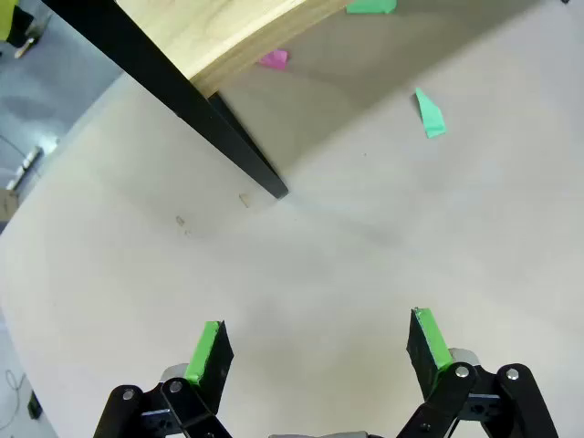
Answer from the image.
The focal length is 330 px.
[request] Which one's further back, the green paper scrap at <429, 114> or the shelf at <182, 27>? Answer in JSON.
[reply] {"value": "green paper scrap"}
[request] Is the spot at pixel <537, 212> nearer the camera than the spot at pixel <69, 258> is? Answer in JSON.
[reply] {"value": true}
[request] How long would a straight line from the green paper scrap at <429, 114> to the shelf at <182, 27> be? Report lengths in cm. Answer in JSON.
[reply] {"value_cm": 20}
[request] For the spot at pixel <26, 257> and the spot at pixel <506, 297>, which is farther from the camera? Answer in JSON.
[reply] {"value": "spot at pixel <26, 257>"}
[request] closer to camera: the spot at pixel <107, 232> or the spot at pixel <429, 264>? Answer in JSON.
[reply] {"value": "spot at pixel <429, 264>"}
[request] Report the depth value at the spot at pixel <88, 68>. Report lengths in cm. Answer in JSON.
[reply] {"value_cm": 152}
